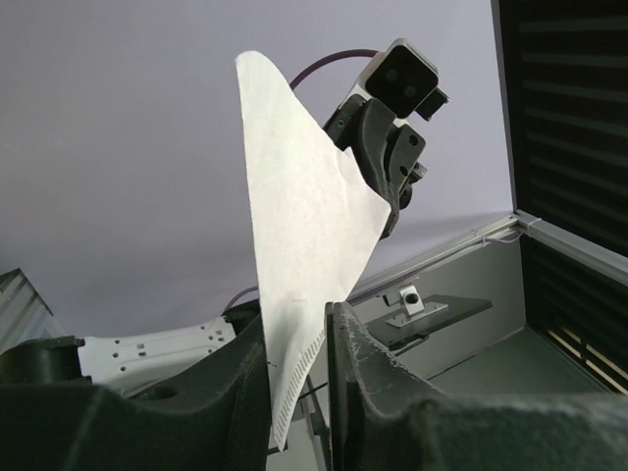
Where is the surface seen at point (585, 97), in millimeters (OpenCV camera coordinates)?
(1431, -727, 2150)

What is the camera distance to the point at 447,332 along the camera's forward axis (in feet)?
10.256

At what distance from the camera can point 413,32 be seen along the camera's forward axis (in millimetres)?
718

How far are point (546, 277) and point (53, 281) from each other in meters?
3.147

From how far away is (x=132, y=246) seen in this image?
74.5 centimetres

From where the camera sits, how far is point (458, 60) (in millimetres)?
756

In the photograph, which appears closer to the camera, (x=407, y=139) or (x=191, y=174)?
(x=407, y=139)

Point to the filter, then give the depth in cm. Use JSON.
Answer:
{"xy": [304, 207], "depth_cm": 14.3}

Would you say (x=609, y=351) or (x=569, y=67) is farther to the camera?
(x=609, y=351)

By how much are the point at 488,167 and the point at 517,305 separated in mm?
2759

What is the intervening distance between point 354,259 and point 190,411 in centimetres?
12.3

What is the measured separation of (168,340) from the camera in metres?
0.540

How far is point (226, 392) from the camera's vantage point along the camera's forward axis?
7.6cm

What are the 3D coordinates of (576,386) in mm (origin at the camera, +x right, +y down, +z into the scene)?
(1854, 1063, 2865)

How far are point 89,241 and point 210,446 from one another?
2.477 ft

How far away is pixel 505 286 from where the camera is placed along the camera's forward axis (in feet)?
10.173

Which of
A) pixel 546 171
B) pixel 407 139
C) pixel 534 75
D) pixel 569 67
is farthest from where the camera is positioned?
pixel 546 171

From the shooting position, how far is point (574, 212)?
2509mm
